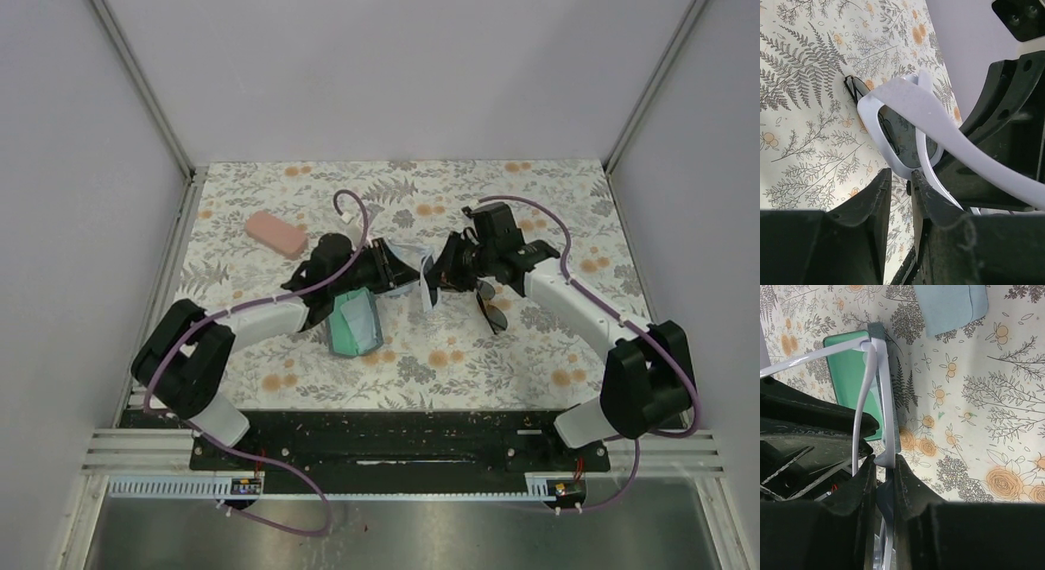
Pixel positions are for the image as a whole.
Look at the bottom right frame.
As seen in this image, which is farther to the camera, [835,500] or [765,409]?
[765,409]

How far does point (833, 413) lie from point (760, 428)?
43 millimetres

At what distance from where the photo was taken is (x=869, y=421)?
0.15 metres

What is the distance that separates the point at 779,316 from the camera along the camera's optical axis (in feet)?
1.57

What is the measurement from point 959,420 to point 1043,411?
0.09 meters

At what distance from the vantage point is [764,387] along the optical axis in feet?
0.48

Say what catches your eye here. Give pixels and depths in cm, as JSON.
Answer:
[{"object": "green case", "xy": [848, 368], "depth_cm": 33.1}, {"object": "light blue cloth", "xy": [950, 306], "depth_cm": 24.2}]

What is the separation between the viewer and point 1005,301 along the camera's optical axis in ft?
0.69

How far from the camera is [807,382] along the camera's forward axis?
1.636 feet

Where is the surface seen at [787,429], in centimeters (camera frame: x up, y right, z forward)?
(-0.1, -6.7, 13.1)

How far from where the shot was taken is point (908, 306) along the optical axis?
0.27m

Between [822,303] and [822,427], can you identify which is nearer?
[822,427]

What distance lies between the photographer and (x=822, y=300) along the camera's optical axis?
14.55 inches

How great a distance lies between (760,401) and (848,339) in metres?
0.20

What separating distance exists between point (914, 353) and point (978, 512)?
0.917 ft

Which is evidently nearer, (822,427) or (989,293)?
(822,427)

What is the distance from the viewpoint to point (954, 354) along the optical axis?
25.8 cm

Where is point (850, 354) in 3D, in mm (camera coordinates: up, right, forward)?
(103, -74, 327)
